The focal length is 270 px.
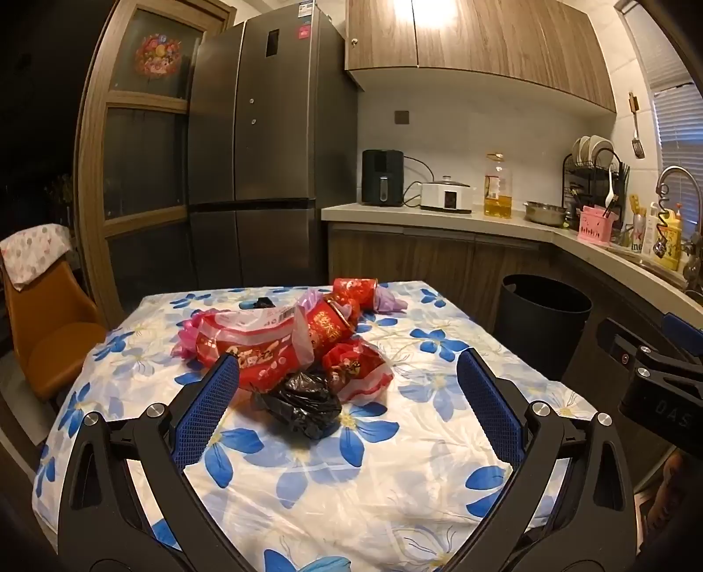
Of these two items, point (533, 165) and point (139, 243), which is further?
point (533, 165)

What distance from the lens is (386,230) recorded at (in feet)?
3.457

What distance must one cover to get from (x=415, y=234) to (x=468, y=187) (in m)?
0.431

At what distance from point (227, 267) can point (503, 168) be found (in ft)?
4.764

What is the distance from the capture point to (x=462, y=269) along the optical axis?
1.006 meters

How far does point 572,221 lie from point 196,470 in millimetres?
1753

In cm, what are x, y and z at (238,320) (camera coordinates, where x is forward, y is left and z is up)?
(30.9, 13.6, -5.0)

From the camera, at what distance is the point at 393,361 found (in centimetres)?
36.7

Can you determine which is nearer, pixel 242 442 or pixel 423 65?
pixel 242 442

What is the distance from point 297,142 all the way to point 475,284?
0.893m

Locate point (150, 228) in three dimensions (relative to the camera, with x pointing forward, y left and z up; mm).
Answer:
(1019, 956, 249)

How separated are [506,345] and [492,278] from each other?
0.607 metres

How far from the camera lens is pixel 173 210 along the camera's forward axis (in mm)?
1120

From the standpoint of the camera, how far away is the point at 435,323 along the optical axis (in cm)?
49.8

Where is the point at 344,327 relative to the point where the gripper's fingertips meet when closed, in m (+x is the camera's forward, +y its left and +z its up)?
(0.176, 0.005, -0.019)

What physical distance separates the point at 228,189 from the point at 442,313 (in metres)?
1.004

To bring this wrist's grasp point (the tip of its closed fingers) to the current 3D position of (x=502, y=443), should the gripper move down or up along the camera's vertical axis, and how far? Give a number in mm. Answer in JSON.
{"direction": "down", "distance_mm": 19}

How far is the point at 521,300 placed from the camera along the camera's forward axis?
413mm

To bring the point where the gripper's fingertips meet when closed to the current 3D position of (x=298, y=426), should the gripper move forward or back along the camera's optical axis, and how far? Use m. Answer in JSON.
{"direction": "forward", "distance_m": 0.083}

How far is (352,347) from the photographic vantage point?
0.298 meters

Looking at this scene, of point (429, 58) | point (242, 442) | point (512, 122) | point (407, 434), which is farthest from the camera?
point (512, 122)

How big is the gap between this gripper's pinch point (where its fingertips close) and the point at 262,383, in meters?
0.143

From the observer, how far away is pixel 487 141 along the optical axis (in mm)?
1254

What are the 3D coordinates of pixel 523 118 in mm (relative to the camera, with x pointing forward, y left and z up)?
(1123, -1049, 969)

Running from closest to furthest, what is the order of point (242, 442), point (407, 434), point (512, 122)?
point (242, 442), point (407, 434), point (512, 122)

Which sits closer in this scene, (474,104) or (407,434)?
(407,434)

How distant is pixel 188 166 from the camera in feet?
3.576
